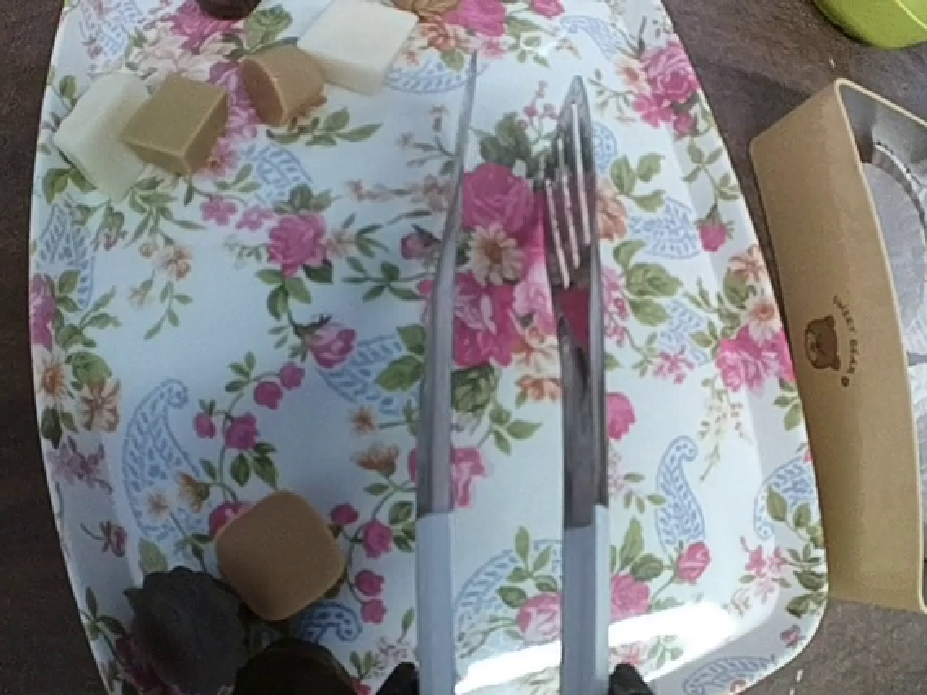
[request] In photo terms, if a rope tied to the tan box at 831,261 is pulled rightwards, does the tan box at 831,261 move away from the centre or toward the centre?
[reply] Away from the centre
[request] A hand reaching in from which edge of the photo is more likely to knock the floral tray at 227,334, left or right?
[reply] Left
